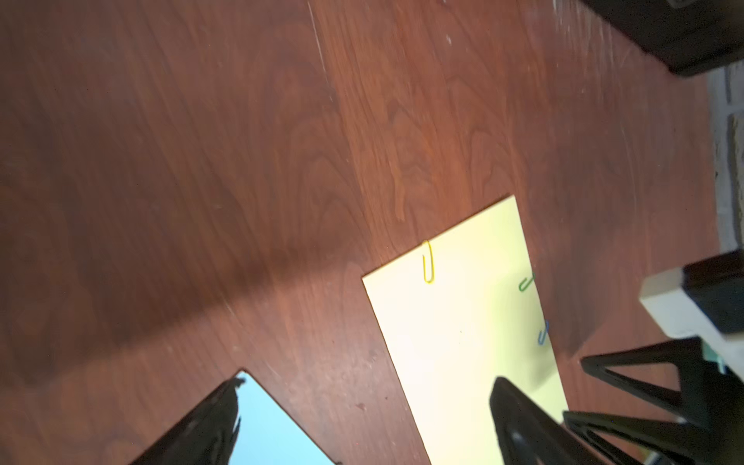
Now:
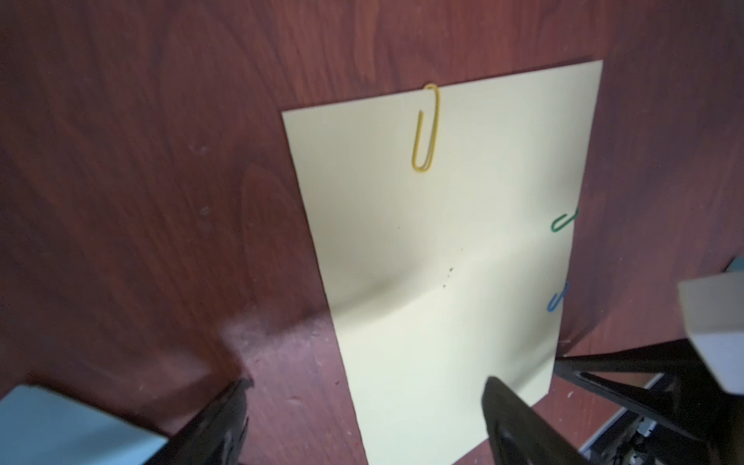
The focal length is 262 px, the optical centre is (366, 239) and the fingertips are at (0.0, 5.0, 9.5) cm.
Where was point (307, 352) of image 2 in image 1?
[370, 371]
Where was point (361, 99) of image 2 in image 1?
[393, 260]
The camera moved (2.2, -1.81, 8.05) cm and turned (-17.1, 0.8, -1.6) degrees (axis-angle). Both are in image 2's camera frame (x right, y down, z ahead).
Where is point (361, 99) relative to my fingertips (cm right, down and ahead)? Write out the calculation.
Same point in image 1: (393, 260)
Lens distortion: small, but non-square pixels can throw off triangulation
Estimated depth ≈ 8.6 cm
Right of the camera ≈ -0.2 cm
Down from the camera ≈ -4.3 cm
From the fingertips = (right, down, depth) - fingertips = (-0.2, -4.3, 8.6) - (0.0, 5.0, 9.5) = (-0.2, -9.3, -0.9) cm
Between the fingers? no
